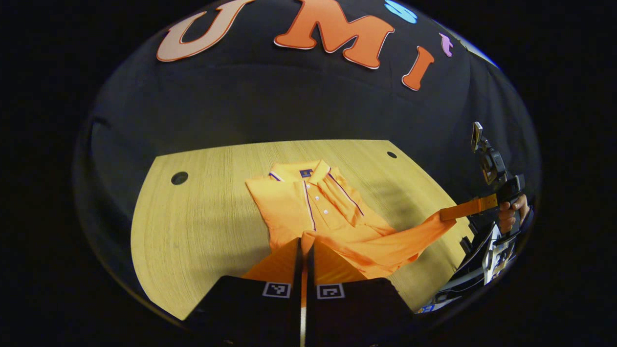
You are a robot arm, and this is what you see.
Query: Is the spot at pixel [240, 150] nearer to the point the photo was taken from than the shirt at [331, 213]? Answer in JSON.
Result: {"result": false}
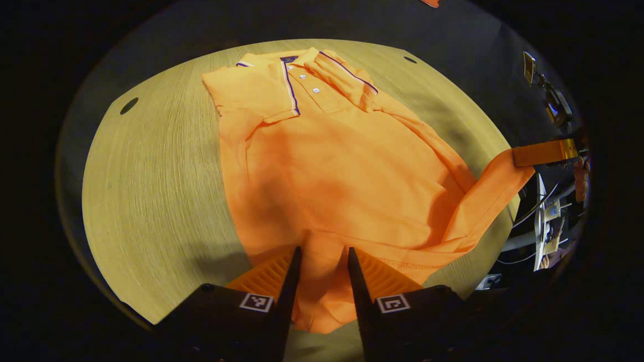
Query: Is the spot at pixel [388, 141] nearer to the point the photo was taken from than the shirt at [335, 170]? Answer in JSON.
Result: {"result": false}
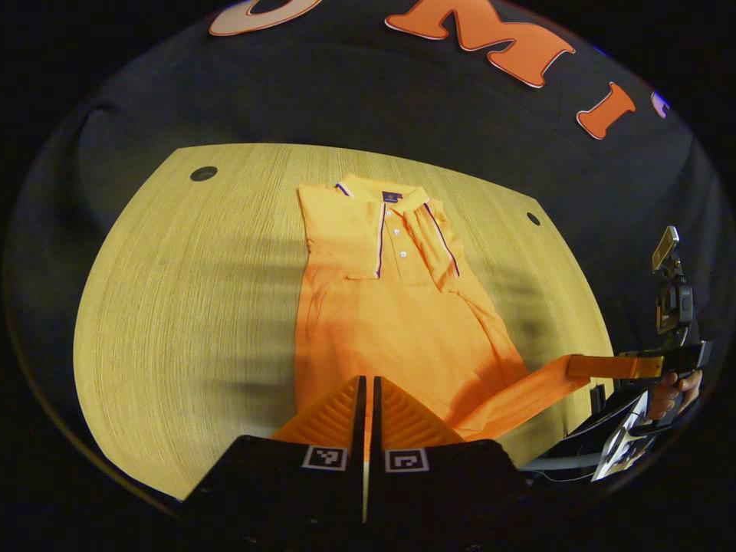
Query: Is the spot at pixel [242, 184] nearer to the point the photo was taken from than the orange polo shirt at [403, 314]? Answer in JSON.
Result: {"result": false}
